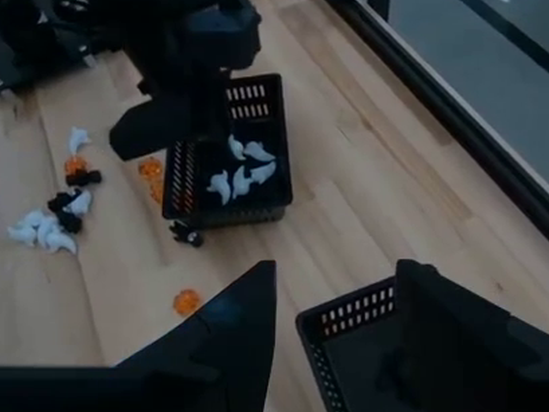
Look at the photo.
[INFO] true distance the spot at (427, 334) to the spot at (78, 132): 0.50 metres
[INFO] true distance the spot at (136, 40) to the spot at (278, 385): 0.29 metres
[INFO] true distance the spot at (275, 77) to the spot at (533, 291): 0.30 metres
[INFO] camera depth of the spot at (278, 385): 0.35 metres
